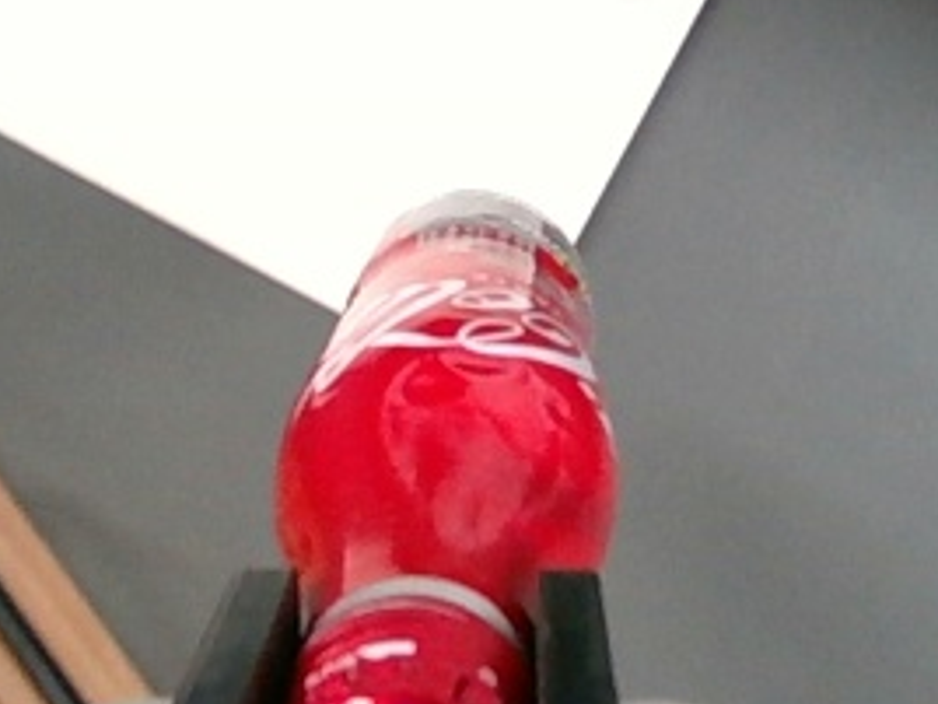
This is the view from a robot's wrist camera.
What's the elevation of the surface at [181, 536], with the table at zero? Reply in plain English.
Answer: Relative to the table, the height of the surface at [181, 536] is 0.0 inches.
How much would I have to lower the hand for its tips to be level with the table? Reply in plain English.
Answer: The fingertips are 16.9 inches off the table.
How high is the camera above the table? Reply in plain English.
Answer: The lens's height over the table is 22.8 inches.
